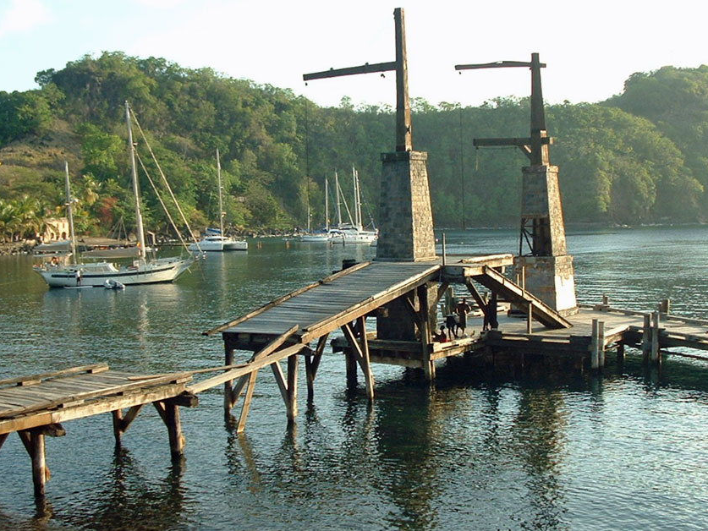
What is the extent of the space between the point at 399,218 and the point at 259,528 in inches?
740

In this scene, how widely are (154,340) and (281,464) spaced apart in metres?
26.9

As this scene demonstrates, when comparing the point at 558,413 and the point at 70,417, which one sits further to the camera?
the point at 558,413

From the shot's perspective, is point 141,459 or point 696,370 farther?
point 696,370

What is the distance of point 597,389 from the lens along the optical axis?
1376 inches

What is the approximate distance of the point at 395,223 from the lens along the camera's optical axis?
37.8 m

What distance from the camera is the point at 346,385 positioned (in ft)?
121

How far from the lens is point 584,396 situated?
33.8 meters

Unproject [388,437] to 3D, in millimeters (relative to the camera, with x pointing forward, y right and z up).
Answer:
(28923, 1170, -5803)

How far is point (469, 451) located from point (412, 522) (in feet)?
18.9

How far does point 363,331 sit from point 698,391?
13.8 m

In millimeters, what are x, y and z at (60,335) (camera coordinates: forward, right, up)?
(54415, -18505, -4400)

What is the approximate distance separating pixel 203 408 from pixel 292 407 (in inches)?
187

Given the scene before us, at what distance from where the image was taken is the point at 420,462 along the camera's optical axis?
2638 cm

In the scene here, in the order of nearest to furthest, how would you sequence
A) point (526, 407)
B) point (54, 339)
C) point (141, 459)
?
point (141, 459) → point (526, 407) → point (54, 339)

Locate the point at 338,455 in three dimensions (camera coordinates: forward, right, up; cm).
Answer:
(2712, -48, -600)

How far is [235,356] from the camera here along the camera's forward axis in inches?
1830

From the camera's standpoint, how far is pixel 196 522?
72.6 feet

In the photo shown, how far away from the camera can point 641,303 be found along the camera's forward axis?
62.4 m

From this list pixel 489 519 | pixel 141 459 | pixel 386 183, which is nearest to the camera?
pixel 489 519

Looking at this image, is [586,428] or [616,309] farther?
[616,309]

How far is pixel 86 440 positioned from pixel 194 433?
3600mm

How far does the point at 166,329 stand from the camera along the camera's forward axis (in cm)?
5563
